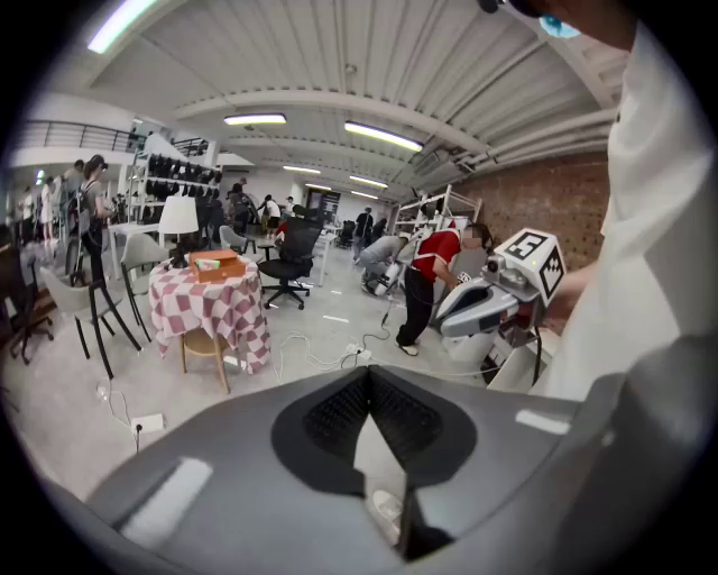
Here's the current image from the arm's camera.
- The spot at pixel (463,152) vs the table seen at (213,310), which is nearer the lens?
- The table seen at (213,310)
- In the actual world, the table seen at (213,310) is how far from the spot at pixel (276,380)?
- About 0.67 metres
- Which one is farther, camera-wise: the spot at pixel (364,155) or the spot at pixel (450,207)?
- The spot at pixel (364,155)
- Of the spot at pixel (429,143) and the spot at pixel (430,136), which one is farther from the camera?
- The spot at pixel (429,143)
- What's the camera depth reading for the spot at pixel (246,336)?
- About 0.87 metres
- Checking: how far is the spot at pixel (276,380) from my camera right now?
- About 0.99 metres
